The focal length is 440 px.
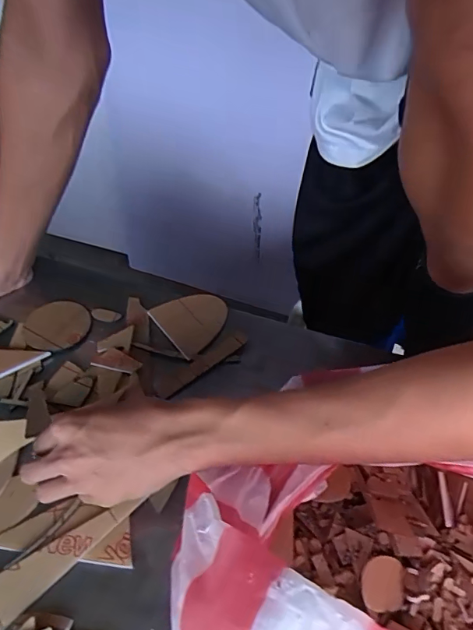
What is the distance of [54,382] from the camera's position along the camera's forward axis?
0.43 meters

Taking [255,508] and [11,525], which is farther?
[11,525]

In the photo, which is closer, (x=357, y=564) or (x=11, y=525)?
(x=357, y=564)

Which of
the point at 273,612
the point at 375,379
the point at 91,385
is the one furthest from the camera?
the point at 91,385

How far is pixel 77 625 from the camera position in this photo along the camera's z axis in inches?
11.55

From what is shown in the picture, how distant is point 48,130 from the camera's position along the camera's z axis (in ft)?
1.20

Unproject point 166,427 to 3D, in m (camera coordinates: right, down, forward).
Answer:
(-0.049, 0.079, 0.302)

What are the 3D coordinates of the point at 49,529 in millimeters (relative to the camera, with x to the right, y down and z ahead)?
(-147, 169, 330)

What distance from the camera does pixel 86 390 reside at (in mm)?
413

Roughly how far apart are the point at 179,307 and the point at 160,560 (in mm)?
260

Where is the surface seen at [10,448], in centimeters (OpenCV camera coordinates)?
(-19.8, 11.7, 37.1)

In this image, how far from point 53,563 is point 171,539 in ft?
0.29

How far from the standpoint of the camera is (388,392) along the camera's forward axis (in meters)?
0.25

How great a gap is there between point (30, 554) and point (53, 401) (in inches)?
5.28

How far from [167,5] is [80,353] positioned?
3.131 ft

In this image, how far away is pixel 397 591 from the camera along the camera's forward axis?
0.28 metres

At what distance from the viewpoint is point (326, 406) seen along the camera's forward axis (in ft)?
0.85

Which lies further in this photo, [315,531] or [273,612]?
[315,531]

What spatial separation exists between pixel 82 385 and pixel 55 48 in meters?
0.28

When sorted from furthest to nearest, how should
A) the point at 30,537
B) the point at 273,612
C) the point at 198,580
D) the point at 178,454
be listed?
1. the point at 30,537
2. the point at 178,454
3. the point at 198,580
4. the point at 273,612

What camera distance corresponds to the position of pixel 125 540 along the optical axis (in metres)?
0.33

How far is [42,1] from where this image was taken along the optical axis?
0.31 meters

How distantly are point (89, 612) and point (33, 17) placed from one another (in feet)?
1.38
